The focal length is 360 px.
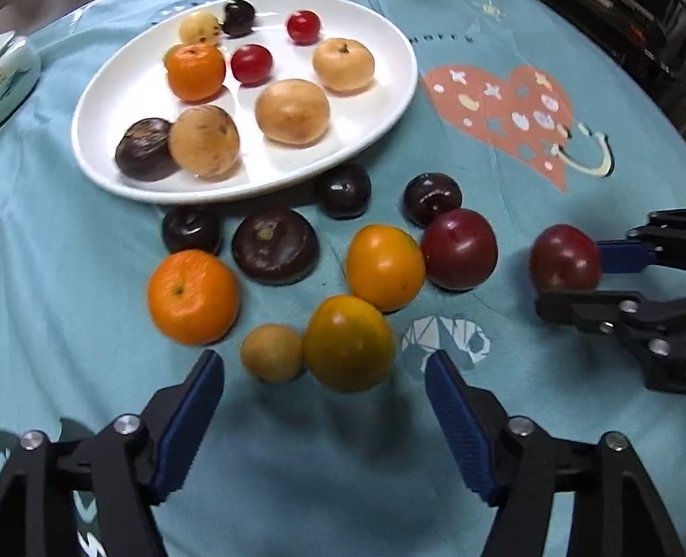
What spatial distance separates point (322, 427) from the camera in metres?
0.153

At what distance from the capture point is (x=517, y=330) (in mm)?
175

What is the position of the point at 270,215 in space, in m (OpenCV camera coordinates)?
(-0.036, -0.032, 0.174)

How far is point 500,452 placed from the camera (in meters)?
0.070

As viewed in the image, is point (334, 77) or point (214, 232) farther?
point (334, 77)

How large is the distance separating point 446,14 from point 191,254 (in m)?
0.361

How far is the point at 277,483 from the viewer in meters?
0.141

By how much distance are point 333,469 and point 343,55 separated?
243 millimetres

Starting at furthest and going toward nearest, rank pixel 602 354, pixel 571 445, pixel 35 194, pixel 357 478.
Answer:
pixel 35 194, pixel 602 354, pixel 357 478, pixel 571 445

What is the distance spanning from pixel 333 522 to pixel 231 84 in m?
0.290

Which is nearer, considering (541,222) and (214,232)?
(214,232)

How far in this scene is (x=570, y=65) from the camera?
0.892ft

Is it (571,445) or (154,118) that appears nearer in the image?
(571,445)

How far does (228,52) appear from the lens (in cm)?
25.2

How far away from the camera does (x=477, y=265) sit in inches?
6.32

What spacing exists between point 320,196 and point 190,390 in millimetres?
128

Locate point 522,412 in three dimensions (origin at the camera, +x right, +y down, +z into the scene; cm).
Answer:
(9.2, 6.9, 15.7)

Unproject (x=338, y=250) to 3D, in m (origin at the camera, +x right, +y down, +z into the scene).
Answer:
(-0.003, -0.015, 0.187)

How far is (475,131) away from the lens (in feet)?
0.743

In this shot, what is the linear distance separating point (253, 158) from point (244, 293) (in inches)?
3.30

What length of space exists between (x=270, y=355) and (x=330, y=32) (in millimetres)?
271

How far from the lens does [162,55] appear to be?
0.242 m

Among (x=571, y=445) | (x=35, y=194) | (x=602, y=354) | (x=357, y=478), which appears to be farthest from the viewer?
(x=35, y=194)
